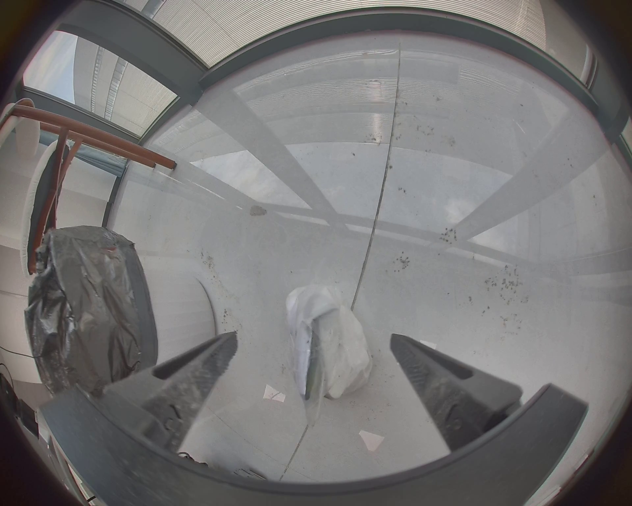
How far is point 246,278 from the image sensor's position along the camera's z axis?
0.218m

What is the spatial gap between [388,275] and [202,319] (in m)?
0.260

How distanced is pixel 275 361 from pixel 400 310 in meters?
0.158

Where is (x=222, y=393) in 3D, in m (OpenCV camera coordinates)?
(-0.162, 0.242, 0.222)

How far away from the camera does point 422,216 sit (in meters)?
0.145

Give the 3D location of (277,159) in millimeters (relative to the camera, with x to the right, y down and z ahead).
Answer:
(-54, -136, 223)

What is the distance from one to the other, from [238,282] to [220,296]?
0.049 m

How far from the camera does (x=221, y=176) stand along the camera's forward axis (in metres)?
0.274

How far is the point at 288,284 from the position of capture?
0.192 m

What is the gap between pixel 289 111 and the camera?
9.07 inches

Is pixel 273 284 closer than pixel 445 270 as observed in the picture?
No

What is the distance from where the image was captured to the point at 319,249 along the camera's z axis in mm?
182

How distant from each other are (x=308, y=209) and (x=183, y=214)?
0.316m

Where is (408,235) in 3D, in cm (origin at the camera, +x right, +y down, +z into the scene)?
(8.8, -1.8, 14.9)

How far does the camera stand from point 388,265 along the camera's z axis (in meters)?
0.154

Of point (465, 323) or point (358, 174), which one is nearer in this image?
point (465, 323)

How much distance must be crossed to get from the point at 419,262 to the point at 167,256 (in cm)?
48.8

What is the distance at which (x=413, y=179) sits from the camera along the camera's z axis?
0.496 feet

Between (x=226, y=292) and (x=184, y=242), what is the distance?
17.3 cm

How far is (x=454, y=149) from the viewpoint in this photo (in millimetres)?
135

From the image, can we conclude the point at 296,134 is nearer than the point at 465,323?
No
